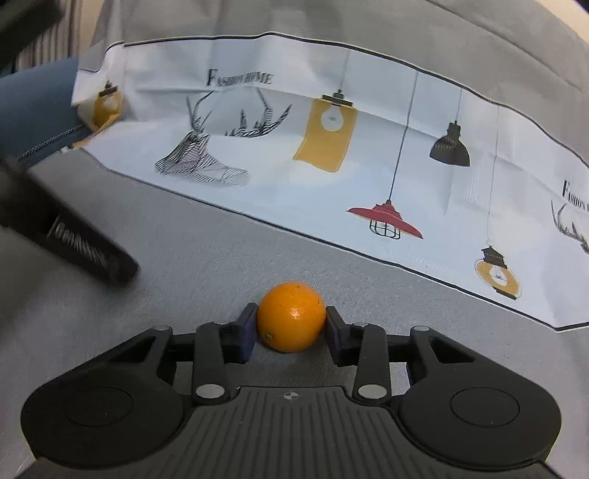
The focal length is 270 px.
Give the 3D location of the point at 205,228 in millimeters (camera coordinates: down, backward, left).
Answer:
(-15, -223, 73)

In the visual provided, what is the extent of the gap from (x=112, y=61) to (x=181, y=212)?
1.113 feet

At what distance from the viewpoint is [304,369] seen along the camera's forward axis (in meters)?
0.140

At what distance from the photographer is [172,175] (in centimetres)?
28.2

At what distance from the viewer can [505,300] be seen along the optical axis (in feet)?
0.655

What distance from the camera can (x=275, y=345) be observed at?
4.98 inches

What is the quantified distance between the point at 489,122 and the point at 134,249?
17.43 inches

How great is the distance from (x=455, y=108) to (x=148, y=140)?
434 millimetres

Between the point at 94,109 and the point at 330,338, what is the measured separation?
491 mm

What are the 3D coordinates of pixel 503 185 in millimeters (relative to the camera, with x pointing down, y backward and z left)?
(-84, -287, -285)

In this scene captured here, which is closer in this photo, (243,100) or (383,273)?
(383,273)

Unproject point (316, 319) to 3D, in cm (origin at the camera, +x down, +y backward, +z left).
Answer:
(3.3, -12.6, -1.1)

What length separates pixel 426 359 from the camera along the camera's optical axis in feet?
0.228

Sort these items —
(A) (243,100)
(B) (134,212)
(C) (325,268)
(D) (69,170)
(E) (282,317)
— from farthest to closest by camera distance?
(A) (243,100) → (D) (69,170) → (B) (134,212) → (C) (325,268) → (E) (282,317)

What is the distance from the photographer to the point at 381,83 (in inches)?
11.94

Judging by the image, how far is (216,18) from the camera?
0.303 meters

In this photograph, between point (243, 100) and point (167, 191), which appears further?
point (243, 100)

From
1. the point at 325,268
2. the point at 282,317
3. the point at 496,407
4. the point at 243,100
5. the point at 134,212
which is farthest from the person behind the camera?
the point at 243,100

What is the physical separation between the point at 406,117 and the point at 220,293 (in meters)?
0.316

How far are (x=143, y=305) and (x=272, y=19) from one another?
1.292ft

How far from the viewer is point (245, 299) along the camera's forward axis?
0.570ft

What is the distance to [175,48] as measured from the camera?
329mm

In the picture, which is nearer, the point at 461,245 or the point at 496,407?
the point at 496,407
